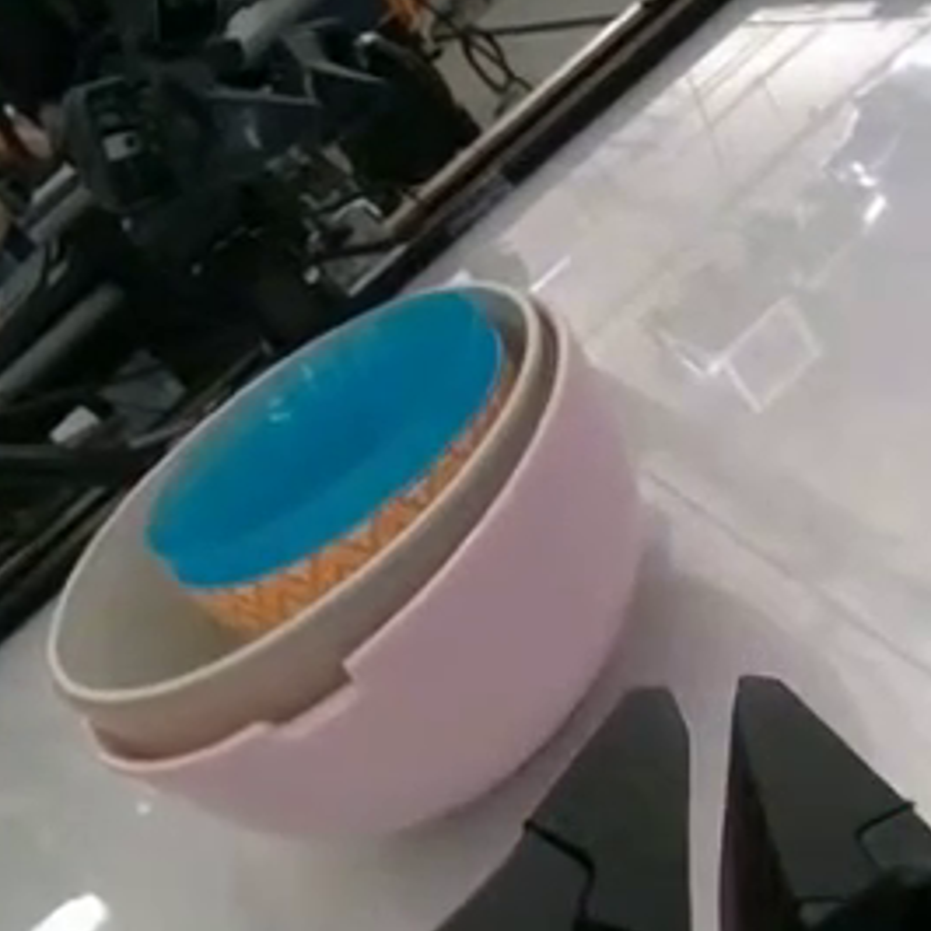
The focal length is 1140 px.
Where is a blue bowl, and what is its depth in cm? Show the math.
Location: (355, 414)
Endpoints: (161, 558), (489, 324)
Span in pixels = √((489 - 161)² + (558 - 324)²) = 403 px
True span ≈ 11.8 cm
Distance from the camera = focal length · true span / span in pixels = 1140 · 11.8 / 403 = 33.4 cm
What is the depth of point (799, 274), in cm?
45.5
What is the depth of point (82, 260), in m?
0.973
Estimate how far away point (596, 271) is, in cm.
58.6
